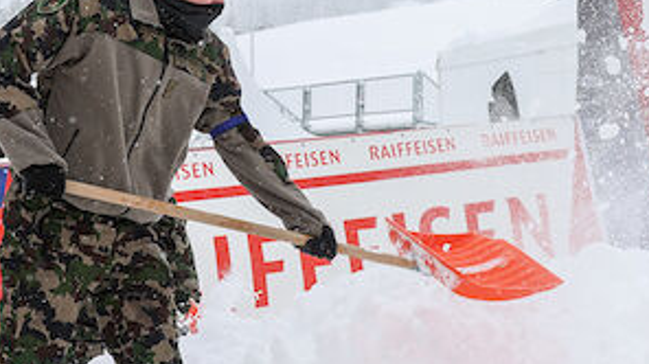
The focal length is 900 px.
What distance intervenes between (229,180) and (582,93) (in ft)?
8.80

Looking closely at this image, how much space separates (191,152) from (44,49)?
3.23m

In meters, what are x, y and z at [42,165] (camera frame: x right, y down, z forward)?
(-0.67, -0.04, 2.31)

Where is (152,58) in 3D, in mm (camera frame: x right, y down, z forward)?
(-461, -335, 2577)

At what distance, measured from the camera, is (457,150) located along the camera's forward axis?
618 centimetres

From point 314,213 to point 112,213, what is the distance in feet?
2.35

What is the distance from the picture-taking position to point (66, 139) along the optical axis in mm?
2548

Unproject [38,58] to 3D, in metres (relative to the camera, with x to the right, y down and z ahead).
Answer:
(-0.72, -0.31, 2.44)

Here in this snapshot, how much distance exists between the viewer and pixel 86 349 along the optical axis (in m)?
2.96

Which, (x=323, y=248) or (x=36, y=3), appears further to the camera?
(x=323, y=248)

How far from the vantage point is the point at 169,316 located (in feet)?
8.65

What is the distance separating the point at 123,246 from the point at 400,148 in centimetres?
370

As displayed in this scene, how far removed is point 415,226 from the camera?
6.01 metres

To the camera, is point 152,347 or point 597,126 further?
point 597,126

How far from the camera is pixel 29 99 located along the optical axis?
2.45m

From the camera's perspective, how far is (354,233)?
5924mm

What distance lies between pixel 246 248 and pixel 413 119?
18.2 m

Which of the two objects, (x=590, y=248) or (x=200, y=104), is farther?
(x=590, y=248)

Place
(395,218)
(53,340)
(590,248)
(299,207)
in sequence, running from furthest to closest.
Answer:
(395,218)
(590,248)
(299,207)
(53,340)

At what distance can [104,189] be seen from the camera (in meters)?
2.44

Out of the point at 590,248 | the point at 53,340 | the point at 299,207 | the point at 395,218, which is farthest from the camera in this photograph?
the point at 395,218

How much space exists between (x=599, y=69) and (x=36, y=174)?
511 cm

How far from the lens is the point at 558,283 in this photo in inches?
126
